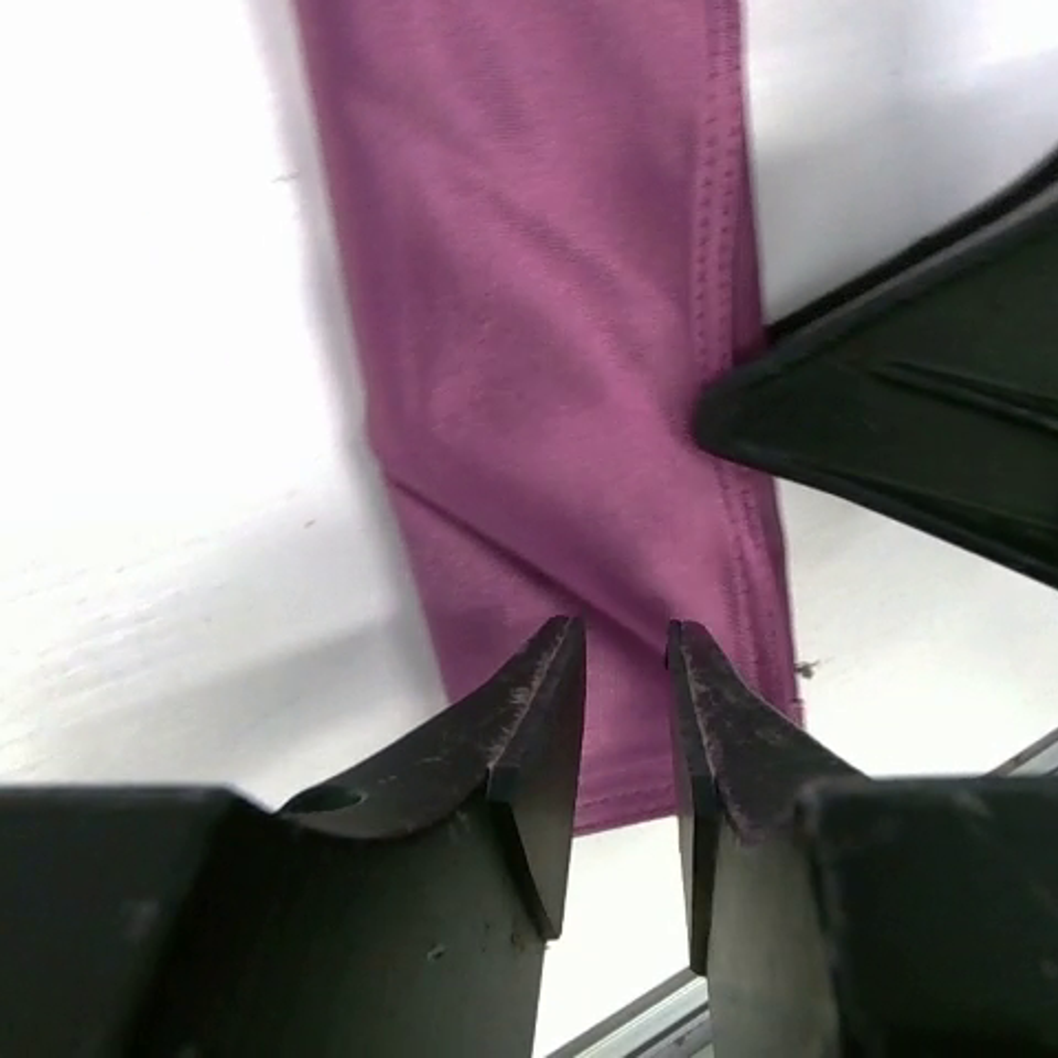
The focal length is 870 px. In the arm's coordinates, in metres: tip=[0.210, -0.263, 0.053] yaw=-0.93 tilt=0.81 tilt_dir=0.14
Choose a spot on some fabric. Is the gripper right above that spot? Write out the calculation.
Fabric: at (536, 159)
Going straight down, the gripper lands at: (551, 587)
Gap right in the image ≈ 0.000 m
Gap up in the image ≈ 0.085 m
Image right, in the arm's axes = (cos(yaw), sin(yaw)) = (cos(-0.93), sin(-0.93)) = (0.598, -0.802)
Image up, in the arm's axes = (-sin(yaw), cos(yaw)) = (0.802, 0.598)
Move = gap right × image right + gap up × image up = 0.000 × (0.598, -0.802) + 0.085 × (0.802, 0.598) = (0.068, 0.051) m
Target = tip + move = (0.210, -0.263) + (0.068, 0.051) = (0.278, -0.212) m
Distance to move = √(0.068² + 0.051²) = 0.085 m
Lined up (within 0.02 m)? 0.085 ≥ 0.02, so no
